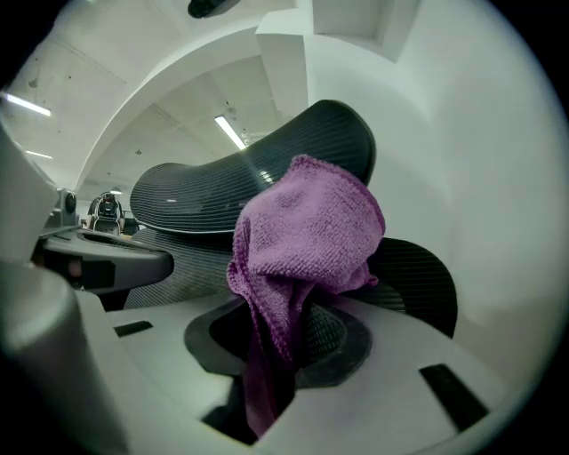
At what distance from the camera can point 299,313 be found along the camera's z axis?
81 mm

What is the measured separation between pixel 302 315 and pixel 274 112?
311.1 centimetres

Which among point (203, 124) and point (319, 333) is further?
point (203, 124)

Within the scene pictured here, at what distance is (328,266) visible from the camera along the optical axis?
6.8 cm

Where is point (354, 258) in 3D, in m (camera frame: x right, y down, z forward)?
(0.042, 0.019, 0.072)

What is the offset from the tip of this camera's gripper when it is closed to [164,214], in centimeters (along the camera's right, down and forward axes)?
(-17.9, -7.1, 7.0)

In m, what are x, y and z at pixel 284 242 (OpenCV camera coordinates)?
(0.002, 0.009, 0.077)

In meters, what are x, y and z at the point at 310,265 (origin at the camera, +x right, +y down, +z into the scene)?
(0.015, 0.021, 0.068)

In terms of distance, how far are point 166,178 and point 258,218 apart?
24.5 centimetres

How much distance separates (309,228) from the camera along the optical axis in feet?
0.248

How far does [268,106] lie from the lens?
2031mm

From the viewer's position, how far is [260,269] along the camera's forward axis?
75 millimetres

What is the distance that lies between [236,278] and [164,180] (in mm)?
243

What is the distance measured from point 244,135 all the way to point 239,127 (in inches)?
16.07

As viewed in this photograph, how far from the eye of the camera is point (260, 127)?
103.30 inches

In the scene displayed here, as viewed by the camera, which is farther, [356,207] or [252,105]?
[252,105]

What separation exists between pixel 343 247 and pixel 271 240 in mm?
42

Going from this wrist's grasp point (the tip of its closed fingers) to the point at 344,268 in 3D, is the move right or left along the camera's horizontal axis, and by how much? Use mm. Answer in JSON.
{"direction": "right", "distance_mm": 42}

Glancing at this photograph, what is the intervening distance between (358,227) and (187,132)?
13.589 feet

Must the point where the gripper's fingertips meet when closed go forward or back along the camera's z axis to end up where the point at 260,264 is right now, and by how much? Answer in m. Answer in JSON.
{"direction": "back", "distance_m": 0.031}

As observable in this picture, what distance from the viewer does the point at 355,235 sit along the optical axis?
74 millimetres

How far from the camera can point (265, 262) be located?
0.245 ft

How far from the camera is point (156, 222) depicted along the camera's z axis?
0.180 metres

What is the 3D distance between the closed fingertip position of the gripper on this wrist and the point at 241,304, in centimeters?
3.7

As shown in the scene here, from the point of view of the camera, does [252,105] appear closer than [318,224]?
No
